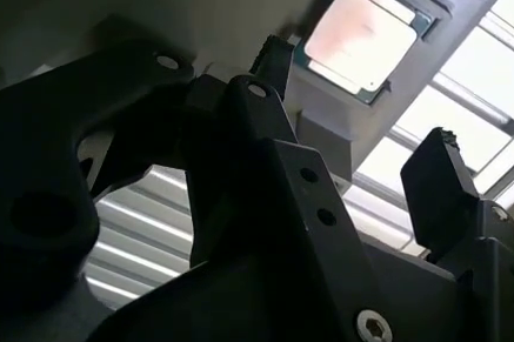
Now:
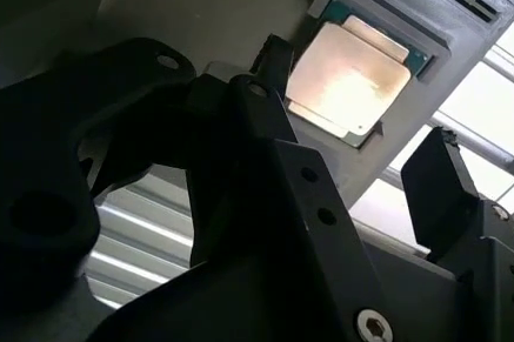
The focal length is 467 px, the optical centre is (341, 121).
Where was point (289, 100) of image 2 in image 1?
[309, 58]
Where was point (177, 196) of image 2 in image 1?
hidden
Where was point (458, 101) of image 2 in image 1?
[457, 64]
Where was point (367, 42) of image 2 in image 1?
[378, 6]
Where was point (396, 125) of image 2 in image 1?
[403, 83]
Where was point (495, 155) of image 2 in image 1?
[492, 117]
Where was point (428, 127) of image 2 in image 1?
[430, 90]
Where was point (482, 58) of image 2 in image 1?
[479, 23]
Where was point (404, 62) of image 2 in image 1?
[410, 24]
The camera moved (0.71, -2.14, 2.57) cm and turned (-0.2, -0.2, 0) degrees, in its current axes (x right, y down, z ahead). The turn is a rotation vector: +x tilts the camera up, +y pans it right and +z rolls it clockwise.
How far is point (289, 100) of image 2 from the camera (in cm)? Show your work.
In image 1: (309, 58)
Lens distortion: small
Without the rotation = (309, 58) rotated by (0.2, 0.2, 0) degrees = (311, 56)
Parallax in y = 56 - 100 = -44 px
Pixels from centre = 56 - 121 = -65 px
Depth = (focal length × move down - pixels from centre × move ahead) / parallax = (467 × (-2.14) - (-65) × 2.57) / (-44) = (-999.38 - (-167.05)) / (-44) = -832.33 / (-44) = 18.9 cm
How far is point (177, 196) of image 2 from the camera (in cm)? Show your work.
In image 1: hidden, so can't triangulate
Depth by eye ≈ 24.4 cm
